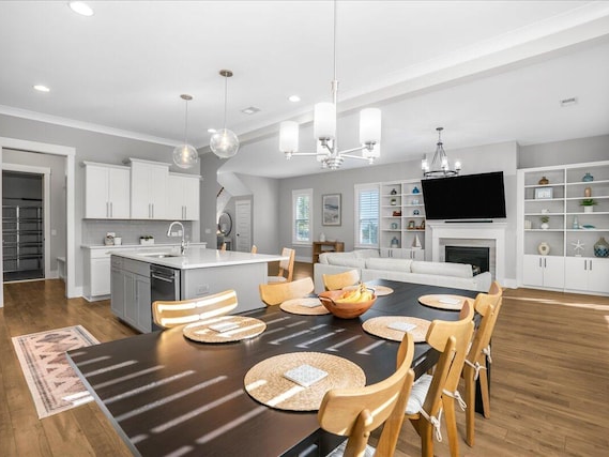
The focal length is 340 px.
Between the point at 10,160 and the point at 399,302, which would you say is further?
the point at 10,160

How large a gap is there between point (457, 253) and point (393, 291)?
5497 millimetres

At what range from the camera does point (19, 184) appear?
330 inches

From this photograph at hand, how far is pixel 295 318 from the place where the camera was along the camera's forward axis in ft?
5.89

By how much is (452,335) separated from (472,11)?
253 centimetres

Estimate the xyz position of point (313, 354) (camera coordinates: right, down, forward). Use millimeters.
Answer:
(34, 477, 1272)

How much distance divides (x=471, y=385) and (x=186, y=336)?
157 centimetres

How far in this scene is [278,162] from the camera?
8631 mm

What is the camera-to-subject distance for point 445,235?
732 centimetres

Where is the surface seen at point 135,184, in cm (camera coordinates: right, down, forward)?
(-290, -75, 595)

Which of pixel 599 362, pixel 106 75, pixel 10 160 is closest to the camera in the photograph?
pixel 599 362

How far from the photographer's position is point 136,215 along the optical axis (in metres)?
5.99

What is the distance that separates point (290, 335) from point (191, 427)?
0.72 meters

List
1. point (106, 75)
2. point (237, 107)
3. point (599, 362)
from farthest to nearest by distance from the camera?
point (237, 107)
point (106, 75)
point (599, 362)

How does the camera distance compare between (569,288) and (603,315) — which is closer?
(603,315)

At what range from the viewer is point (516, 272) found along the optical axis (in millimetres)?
6446

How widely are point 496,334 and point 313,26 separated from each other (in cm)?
367

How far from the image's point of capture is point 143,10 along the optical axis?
8.89 ft

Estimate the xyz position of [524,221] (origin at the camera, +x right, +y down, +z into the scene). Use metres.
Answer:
(4.42, -0.15, 6.57)

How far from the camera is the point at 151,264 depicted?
11.4 feet

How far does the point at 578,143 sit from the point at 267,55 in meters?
6.18

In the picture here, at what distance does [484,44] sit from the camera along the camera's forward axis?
2.95 metres

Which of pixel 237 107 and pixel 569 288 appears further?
pixel 569 288
